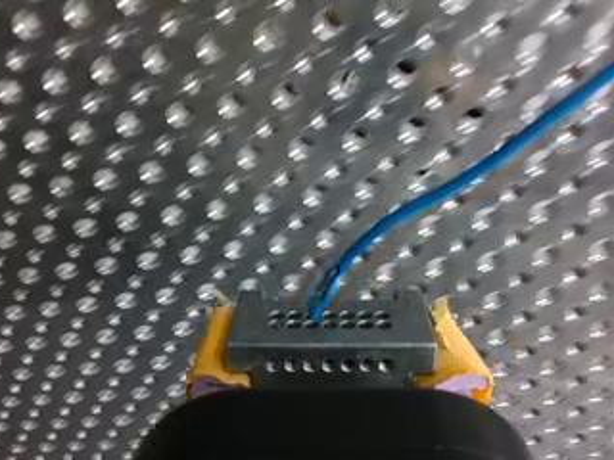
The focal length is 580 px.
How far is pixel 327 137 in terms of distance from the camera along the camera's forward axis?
205 millimetres

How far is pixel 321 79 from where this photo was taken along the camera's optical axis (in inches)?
7.64

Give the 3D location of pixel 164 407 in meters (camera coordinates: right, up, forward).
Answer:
(-0.075, -0.093, 0.303)

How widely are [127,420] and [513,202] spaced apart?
0.23m

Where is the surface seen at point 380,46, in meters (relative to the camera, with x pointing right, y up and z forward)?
(0.024, 0.058, 0.185)

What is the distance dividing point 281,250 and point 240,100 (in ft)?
0.21

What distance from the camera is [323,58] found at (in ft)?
0.62

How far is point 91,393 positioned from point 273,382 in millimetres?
229

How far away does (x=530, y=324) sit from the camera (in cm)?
23.7

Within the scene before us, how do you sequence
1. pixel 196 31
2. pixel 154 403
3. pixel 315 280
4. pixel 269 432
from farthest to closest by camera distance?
pixel 154 403
pixel 315 280
pixel 196 31
pixel 269 432

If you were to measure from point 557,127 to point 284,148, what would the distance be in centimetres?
9.3

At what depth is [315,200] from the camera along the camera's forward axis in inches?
8.67

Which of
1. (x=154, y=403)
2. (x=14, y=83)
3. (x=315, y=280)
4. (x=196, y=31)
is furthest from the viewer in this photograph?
(x=154, y=403)

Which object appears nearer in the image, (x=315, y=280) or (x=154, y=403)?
(x=315, y=280)

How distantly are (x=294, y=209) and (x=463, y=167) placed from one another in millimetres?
65

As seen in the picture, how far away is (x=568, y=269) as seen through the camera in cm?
22.0

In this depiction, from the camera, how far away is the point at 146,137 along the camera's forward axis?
0.709ft

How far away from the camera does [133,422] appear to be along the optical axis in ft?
1.03

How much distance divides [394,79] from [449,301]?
9.7cm

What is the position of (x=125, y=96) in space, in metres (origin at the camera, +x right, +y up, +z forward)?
(-0.064, 0.047, 0.208)

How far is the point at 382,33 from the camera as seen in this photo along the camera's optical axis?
0.601 feet

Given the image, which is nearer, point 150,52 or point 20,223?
point 150,52

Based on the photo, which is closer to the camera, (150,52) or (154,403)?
(150,52)
